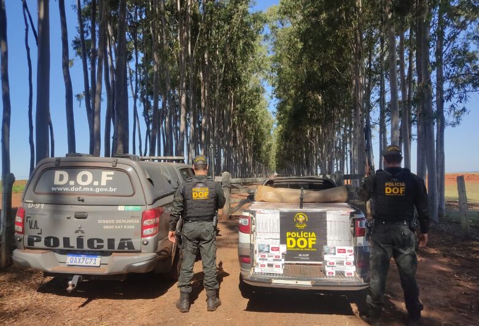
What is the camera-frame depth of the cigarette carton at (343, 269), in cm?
419.9
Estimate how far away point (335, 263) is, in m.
4.230
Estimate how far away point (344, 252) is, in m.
4.234
